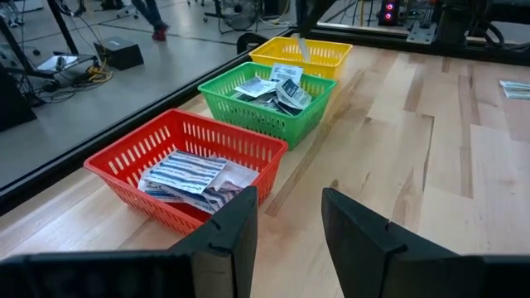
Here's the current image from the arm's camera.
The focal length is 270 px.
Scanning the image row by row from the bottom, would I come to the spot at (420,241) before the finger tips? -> Yes.
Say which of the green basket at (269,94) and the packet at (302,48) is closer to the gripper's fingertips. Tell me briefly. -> the green basket
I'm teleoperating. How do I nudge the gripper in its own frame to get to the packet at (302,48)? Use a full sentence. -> It's 51 mm to the right, 65 mm up and 410 mm forward in the gripper's frame.
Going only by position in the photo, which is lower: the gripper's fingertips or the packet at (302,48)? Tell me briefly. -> In the photo, the gripper's fingertips appear lower than the packet at (302,48).
